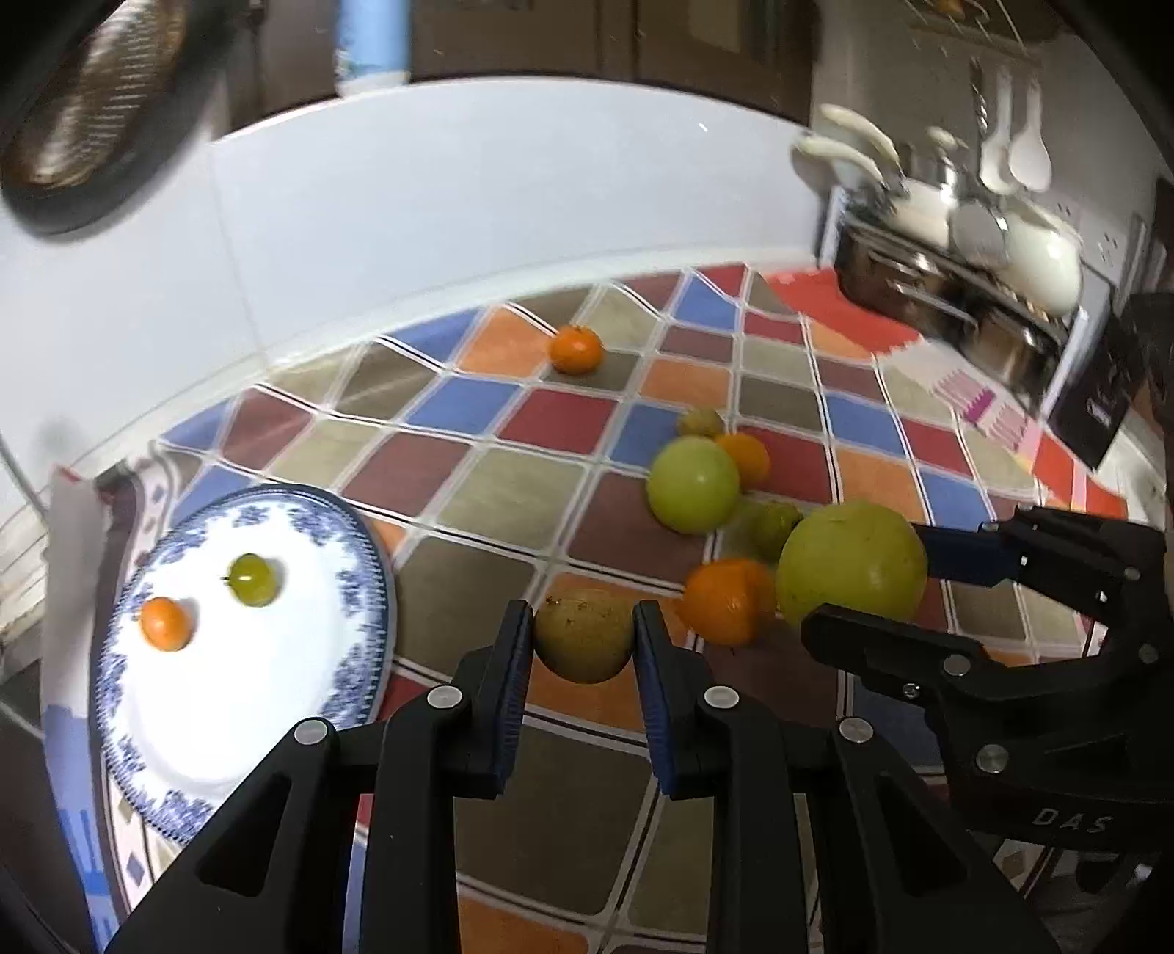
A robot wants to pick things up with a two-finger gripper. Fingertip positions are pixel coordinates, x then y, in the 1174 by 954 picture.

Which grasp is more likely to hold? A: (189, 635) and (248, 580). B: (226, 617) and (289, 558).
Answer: B

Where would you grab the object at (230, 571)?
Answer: [[237, 619], [277, 558]]

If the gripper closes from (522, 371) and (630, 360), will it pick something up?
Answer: Yes

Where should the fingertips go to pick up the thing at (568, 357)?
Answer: [[533, 367], [617, 357]]

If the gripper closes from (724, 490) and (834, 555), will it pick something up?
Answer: No

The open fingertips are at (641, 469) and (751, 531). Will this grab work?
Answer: Yes

